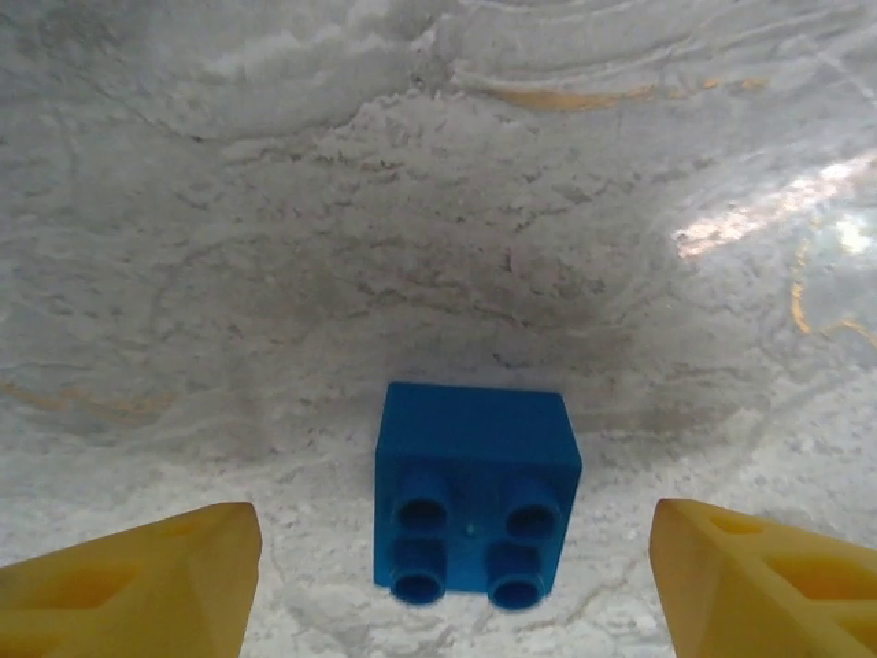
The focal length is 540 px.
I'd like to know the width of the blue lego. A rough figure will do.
Just about 3 cm.

